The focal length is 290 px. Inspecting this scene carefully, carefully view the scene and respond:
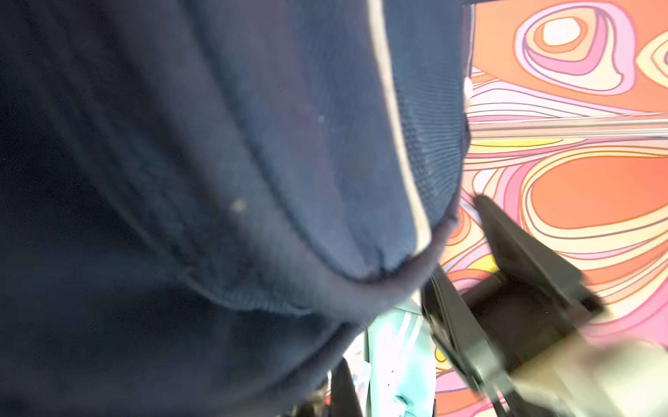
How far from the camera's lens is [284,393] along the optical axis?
0.252 feet

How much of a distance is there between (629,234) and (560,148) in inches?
8.63

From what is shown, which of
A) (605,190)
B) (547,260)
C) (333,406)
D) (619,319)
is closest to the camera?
(333,406)

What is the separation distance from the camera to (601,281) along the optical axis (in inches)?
25.16

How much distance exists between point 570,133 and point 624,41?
23.9 cm

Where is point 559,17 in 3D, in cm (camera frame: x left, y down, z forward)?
(-37.0, -29.6, 52.6)

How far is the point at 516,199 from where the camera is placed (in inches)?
29.81

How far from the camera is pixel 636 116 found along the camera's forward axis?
69.2 cm

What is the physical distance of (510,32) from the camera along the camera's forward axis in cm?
56.5

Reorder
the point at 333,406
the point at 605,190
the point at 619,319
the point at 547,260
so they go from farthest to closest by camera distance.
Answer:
the point at 605,190
the point at 619,319
the point at 547,260
the point at 333,406

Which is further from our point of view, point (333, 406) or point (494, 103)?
point (494, 103)

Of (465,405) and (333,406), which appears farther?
(465,405)

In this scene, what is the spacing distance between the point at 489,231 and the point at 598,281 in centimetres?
59.3

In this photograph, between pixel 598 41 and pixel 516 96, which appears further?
pixel 516 96

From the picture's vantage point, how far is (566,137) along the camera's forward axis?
0.75m

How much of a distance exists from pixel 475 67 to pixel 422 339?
0.55m

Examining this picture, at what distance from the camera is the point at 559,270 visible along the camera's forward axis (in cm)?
20.9

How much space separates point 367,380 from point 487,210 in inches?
10.07

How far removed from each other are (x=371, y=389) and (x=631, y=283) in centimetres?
58.6

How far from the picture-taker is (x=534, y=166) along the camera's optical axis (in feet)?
2.50

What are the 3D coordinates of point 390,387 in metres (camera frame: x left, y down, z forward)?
(-0.078, 0.239, 0.410)

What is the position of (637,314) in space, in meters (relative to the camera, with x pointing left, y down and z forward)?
(-0.573, 0.191, 0.600)

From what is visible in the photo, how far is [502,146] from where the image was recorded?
31.90 inches
